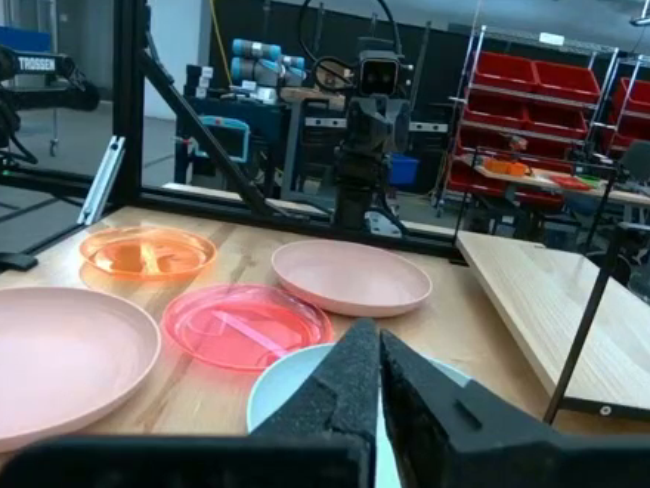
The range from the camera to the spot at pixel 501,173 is 2.786 m.
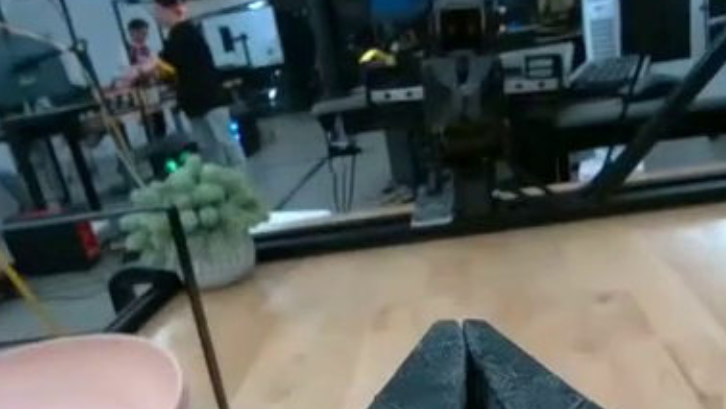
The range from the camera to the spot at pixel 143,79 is 4.167 m.
